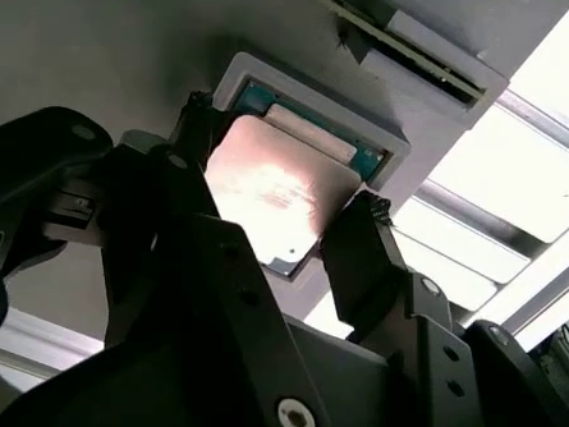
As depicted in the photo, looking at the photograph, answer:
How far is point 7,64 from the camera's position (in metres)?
0.140

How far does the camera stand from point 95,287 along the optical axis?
0.187m

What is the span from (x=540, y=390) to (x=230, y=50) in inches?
4.33

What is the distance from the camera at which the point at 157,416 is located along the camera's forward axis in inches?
2.49

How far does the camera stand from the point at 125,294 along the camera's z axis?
99mm

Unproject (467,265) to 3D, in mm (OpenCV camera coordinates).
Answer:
(70, 20, 202)

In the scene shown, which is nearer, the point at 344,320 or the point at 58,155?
the point at 58,155

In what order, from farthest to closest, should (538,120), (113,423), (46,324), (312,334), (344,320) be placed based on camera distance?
(46,324), (538,120), (344,320), (312,334), (113,423)

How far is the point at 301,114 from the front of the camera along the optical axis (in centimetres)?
14.4

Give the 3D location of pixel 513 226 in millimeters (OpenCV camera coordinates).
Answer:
(84, 5, 194)

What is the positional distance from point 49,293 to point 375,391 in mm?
147

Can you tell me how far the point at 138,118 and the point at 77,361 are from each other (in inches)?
4.98

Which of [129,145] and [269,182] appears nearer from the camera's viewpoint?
[129,145]

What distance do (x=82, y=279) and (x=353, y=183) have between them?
107mm

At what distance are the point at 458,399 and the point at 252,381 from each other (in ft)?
0.126

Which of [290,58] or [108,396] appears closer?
[108,396]

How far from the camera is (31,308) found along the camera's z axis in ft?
0.630

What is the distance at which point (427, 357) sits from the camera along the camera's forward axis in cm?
9.0

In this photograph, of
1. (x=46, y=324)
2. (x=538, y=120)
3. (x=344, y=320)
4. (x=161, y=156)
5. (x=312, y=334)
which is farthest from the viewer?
(x=46, y=324)

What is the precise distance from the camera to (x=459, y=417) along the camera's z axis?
0.080m

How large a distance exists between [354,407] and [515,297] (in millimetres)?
155

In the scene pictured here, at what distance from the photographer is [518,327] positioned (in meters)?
0.221

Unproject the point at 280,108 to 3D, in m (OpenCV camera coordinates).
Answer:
(-0.001, -0.029, 0.141)
